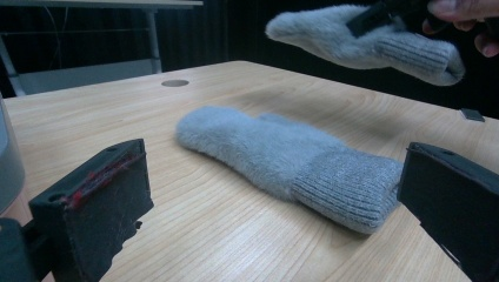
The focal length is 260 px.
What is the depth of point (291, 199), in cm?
19.2
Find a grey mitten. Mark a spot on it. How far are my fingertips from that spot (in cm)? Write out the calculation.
Where the fingertips would meet: pixel (272, 155), depth ≈ 11.2 cm
Grey mitten: pixel (297, 162), depth ≈ 19.4 cm
Forward = object depth − fingertip depth = 19.4 − 11.2 = 8.2 cm
Right of the fingertips ≈ 2.6 cm
Down from the fingertips ≈ 1.0 cm
Distance = √(forward² + right² + down²) = √(8.2² + 2.6² + 1.0²) = 8.7 cm
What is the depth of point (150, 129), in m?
0.297
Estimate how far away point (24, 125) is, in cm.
30.0
